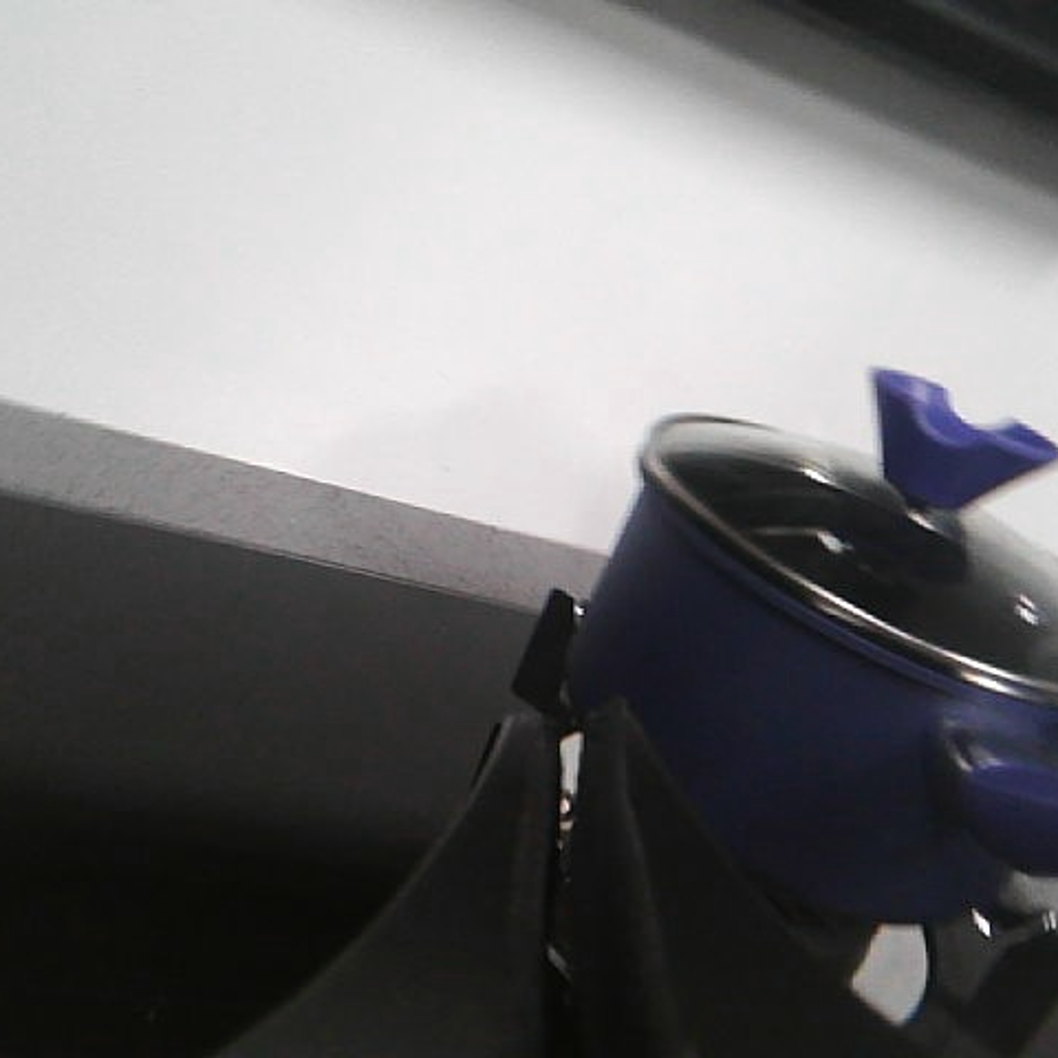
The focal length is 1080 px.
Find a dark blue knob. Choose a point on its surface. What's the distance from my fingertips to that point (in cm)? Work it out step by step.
Where the fingertips would meet: pixel (570, 794), depth ≈ 11.6 cm
Dark blue knob: pixel (942, 461), depth ≈ 31.0 cm
Ahead = object depth - fingertip depth = 31.0 - 11.6 = 19.4 cm
Right of the fingertips ≈ 10.5 cm
Down from the fingertips ≈ -4.0 cm
Distance = √(ahead² + right² + down²) = √(19.4² + 10.5² + (-4.0)²) = 22.4 cm
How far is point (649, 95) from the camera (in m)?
0.529
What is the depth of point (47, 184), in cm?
50.0
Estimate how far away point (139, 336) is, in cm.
53.7
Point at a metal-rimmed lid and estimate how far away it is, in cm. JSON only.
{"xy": [948, 589], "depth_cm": 30.6}
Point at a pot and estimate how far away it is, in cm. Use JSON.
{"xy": [873, 684], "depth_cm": 27.2}
